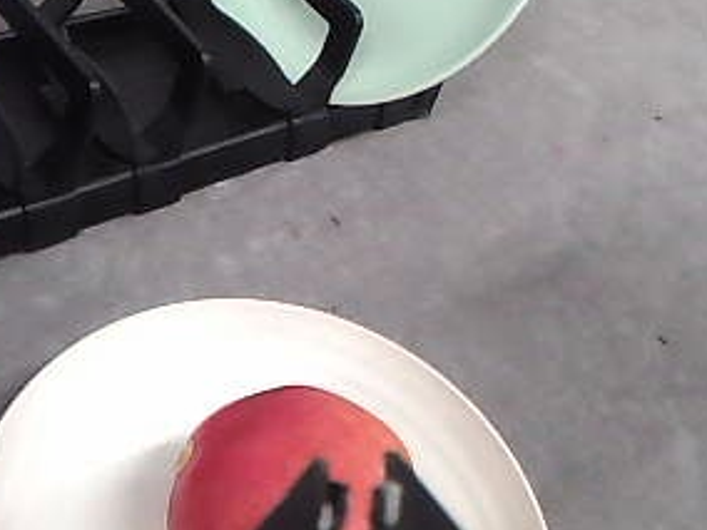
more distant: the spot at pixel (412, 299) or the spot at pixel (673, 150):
The spot at pixel (673, 150).
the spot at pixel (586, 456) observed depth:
0.486 metres.
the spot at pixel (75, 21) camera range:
0.550 metres.
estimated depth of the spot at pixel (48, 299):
0.458 metres.
